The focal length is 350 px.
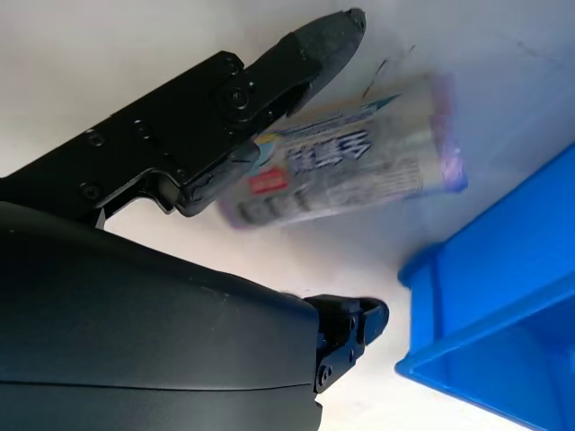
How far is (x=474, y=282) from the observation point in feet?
0.580

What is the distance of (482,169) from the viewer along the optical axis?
0.610 feet

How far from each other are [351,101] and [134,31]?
0.360ft

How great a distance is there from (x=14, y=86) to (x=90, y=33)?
67mm

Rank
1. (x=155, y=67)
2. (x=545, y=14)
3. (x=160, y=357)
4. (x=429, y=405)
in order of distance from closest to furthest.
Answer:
(x=160, y=357) < (x=545, y=14) < (x=155, y=67) < (x=429, y=405)

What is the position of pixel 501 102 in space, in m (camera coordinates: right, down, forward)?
(0.096, -0.053, 0.163)

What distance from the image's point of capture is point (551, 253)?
0.479ft

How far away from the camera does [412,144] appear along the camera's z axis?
5.81 inches

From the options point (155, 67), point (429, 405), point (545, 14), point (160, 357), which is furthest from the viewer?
point (429, 405)

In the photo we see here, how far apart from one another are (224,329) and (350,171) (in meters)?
0.105

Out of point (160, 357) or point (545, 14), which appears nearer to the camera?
point (160, 357)

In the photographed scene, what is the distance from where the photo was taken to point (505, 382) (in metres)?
0.214

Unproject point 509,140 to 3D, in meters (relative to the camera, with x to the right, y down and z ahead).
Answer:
(0.107, -0.038, 0.174)

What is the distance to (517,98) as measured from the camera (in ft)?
0.529

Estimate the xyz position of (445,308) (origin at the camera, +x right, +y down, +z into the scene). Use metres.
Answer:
(0.079, 0.049, 0.186)

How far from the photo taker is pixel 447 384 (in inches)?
7.84

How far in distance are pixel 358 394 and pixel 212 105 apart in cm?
38.7

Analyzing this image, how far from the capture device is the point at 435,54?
0.155 metres

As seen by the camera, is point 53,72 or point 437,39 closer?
point 437,39

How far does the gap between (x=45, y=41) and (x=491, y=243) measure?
0.251 metres

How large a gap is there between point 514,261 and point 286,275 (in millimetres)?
152

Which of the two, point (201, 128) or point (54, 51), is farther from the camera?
point (54, 51)

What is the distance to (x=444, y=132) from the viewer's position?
0.479 ft
